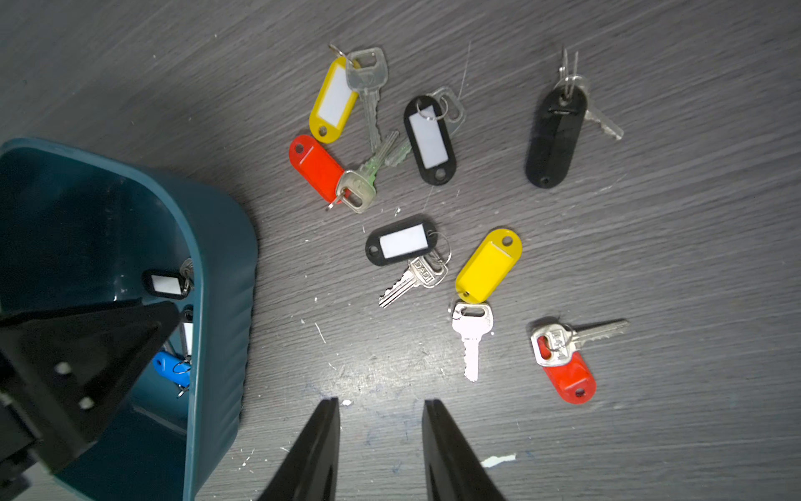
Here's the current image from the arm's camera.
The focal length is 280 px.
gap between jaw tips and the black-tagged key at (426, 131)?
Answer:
That's about 5.4 inches.
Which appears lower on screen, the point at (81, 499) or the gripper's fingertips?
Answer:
In the picture, the point at (81, 499) appears lower than the gripper's fingertips.
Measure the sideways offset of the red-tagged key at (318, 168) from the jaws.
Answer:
1.9 inches left, more or less.
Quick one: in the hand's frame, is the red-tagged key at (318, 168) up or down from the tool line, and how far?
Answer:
You need 2.0 inches up.
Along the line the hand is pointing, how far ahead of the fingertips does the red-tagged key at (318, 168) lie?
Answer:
5.0 inches or so.
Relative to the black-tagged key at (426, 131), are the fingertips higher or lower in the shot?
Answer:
The fingertips are lower in the shot.
